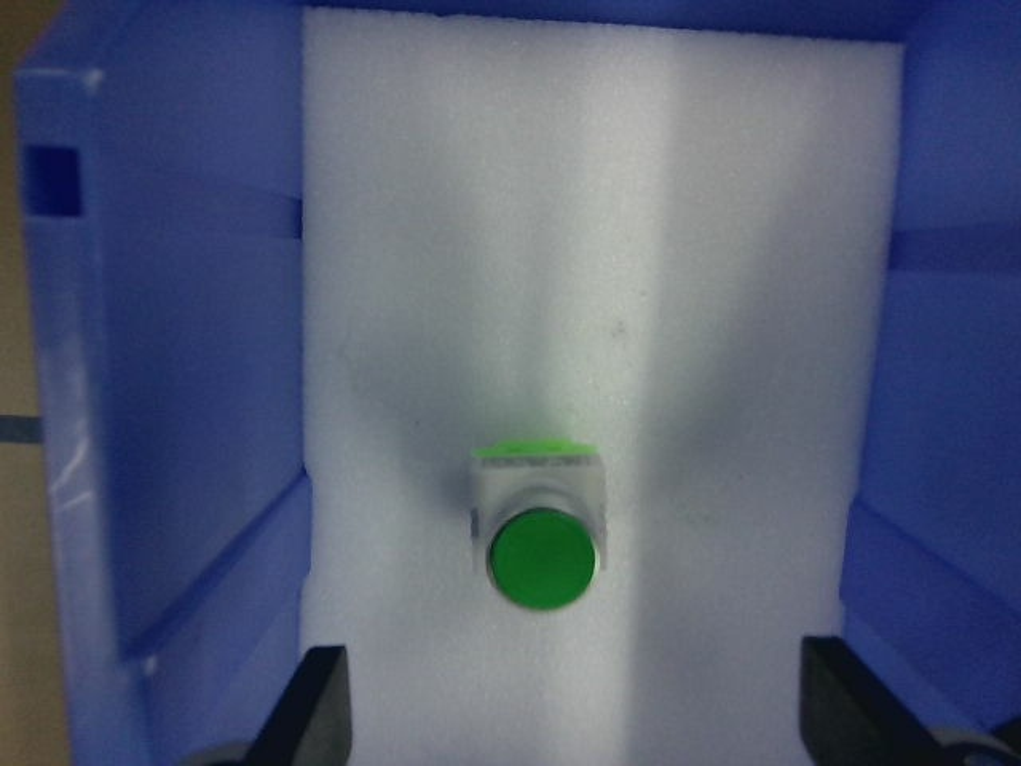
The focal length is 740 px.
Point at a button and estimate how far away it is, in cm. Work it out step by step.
Pixel: (540, 535)
Endpoints: (488, 560), (595, 560)
Size in the image = 595 - 488 = 107 px
True size ~ 2.7 cm
Depth = focal length * true size / size in the image = 740 * 2.7 / 107 = 18.7 cm
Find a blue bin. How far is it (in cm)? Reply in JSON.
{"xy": [176, 399], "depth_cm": 15.5}
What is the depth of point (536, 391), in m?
0.25
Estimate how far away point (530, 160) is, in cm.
23.4
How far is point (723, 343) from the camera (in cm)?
24.6
